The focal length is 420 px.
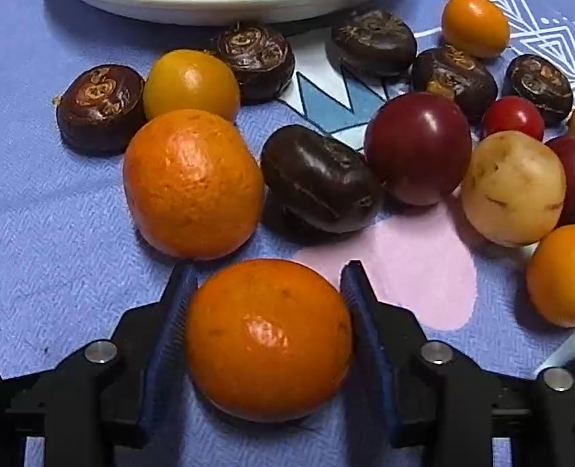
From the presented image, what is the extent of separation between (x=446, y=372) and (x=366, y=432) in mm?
51

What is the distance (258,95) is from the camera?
16.9cm

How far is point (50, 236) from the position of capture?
0.452 feet

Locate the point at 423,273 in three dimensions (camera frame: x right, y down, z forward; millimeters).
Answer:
(48, 15, 142)

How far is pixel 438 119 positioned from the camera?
13.2cm

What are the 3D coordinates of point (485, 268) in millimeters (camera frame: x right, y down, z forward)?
(73, 15, 144)

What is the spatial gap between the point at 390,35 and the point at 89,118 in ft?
0.449

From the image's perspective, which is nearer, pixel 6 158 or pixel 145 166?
pixel 145 166

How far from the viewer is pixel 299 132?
12.7cm

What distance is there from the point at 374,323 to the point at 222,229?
0.049 m

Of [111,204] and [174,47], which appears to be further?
[174,47]

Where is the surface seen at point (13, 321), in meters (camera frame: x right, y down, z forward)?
(-0.093, 0.034, 0.121)

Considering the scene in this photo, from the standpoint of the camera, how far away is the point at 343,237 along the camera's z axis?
0.147 m

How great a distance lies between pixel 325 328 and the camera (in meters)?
0.097

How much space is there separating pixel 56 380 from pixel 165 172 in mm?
60

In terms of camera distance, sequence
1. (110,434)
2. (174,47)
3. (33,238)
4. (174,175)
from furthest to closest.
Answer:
(174,47) → (33,238) → (174,175) → (110,434)

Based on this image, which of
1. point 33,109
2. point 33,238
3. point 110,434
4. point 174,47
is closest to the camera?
point 110,434

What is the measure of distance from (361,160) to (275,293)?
0.180 feet

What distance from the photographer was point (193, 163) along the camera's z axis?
0.355 feet

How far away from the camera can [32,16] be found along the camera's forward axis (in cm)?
20.1

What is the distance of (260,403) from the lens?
9.2 centimetres

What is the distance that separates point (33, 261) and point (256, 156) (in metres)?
0.094

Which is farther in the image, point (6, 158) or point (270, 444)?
point (6, 158)
